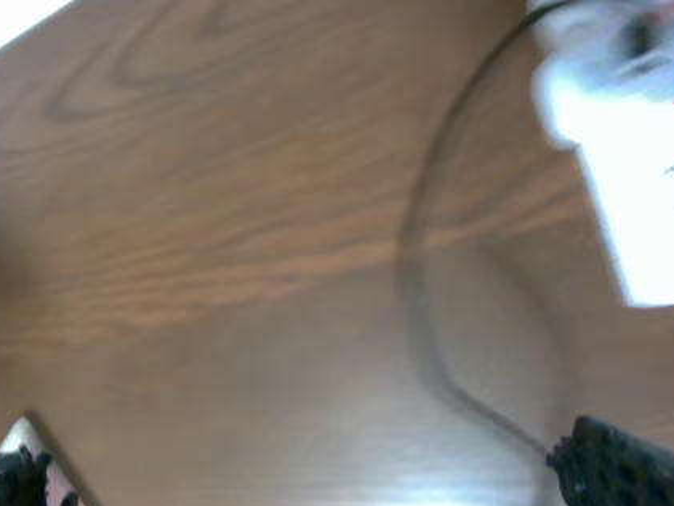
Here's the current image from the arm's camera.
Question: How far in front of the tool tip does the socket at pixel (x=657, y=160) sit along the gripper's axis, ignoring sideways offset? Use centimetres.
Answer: about 22.3 cm

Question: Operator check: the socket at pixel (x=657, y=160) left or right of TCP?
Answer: right

